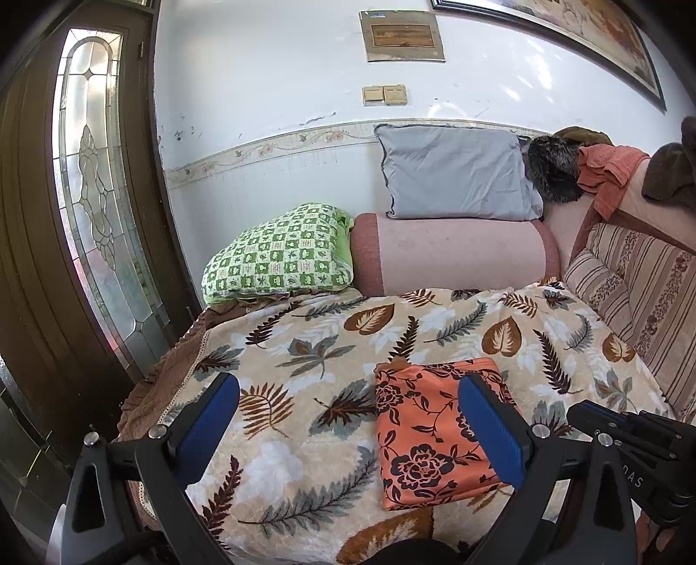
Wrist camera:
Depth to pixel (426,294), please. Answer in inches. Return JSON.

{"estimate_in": 31.6}

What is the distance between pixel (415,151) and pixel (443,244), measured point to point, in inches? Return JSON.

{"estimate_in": 13.6}

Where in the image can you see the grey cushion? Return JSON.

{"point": [457, 174]}

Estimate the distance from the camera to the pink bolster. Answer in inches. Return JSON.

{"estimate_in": 31.6}

